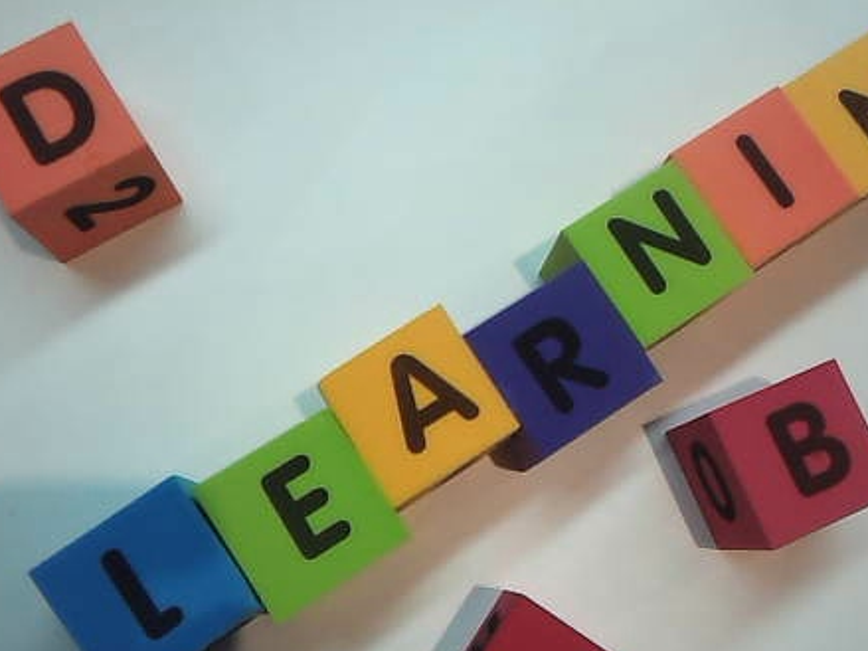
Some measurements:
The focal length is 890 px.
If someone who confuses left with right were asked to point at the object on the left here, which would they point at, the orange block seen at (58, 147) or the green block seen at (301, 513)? the green block
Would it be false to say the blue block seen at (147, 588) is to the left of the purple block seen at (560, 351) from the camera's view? no
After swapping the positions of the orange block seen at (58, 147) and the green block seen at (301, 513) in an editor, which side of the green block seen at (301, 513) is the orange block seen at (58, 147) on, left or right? right
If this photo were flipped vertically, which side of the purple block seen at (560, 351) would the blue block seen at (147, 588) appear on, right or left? left
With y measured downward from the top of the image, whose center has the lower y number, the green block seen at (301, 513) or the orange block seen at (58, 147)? the orange block
